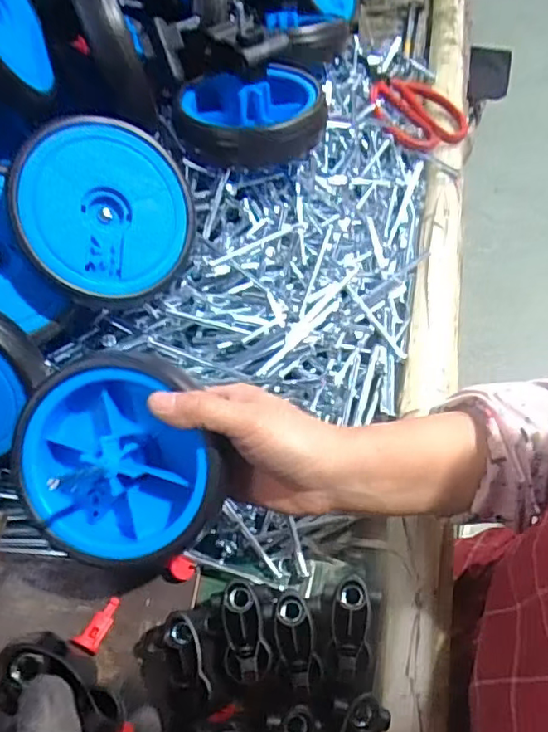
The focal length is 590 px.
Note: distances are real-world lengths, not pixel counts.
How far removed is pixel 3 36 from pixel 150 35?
4.90 inches

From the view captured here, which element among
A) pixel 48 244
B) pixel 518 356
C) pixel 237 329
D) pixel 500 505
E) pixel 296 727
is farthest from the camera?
pixel 518 356

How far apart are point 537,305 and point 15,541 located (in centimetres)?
132.0

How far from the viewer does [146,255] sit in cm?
46.6

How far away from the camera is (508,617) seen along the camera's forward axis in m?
0.326

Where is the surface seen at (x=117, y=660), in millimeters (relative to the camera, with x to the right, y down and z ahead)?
(-104, 196, 378)

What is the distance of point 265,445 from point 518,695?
192 mm

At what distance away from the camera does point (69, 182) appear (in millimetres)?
451

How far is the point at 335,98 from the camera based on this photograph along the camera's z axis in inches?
24.52

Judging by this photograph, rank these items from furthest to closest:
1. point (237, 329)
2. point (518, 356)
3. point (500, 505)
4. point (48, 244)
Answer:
1. point (518, 356)
2. point (237, 329)
3. point (48, 244)
4. point (500, 505)

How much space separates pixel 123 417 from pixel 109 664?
16.5 centimetres

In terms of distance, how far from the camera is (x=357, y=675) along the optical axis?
1.086ft

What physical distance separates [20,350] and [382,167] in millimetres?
399

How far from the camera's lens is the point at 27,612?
15.83 inches

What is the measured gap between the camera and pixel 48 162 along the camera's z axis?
44.4 centimetres

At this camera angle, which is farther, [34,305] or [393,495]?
[34,305]

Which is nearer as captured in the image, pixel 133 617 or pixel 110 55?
pixel 133 617

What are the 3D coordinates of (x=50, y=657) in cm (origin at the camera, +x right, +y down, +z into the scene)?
(-10.4, 13.6, 26.6)

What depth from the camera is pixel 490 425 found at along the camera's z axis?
0.355 m

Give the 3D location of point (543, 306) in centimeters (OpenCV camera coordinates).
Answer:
(65.0, -13.7, 142.3)

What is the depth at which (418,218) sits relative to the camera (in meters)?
0.606

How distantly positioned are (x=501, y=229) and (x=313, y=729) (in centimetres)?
145.2

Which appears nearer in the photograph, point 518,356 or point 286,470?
point 286,470
